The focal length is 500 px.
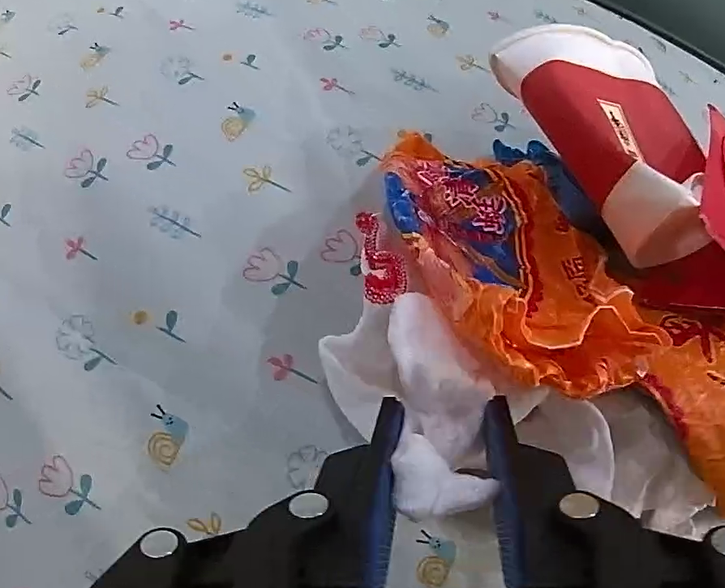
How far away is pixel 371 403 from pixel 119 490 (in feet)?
0.308

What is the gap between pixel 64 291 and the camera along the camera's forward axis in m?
0.168

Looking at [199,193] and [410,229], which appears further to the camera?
[199,193]

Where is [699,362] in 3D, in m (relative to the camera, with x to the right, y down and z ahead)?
(0.106, 0.023, 0.132)

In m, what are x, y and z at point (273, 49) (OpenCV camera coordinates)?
(-0.049, -0.124, 0.232)

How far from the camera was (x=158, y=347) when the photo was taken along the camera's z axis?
0.547 ft

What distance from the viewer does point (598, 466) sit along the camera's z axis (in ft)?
0.401

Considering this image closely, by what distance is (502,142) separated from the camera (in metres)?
0.225

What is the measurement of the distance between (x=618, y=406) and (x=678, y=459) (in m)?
0.029

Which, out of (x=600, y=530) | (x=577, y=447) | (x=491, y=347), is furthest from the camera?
(x=577, y=447)

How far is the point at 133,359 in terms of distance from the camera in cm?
16.4

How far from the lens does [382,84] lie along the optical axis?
0.234 meters

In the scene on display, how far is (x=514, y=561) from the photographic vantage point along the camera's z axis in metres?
0.069

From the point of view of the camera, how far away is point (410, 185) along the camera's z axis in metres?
0.156

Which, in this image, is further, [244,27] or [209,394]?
[244,27]

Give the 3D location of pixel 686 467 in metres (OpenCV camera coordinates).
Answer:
(0.103, 0.058, 0.130)

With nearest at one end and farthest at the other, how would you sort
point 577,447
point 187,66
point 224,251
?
point 577,447, point 224,251, point 187,66

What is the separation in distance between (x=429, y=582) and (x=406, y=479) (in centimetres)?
7.5

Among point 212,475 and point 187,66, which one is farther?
point 187,66

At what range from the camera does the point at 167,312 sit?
0.173 m

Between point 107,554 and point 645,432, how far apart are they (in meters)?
0.181

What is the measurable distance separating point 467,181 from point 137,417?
14.1 centimetres

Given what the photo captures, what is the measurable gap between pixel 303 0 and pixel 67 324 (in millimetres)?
213
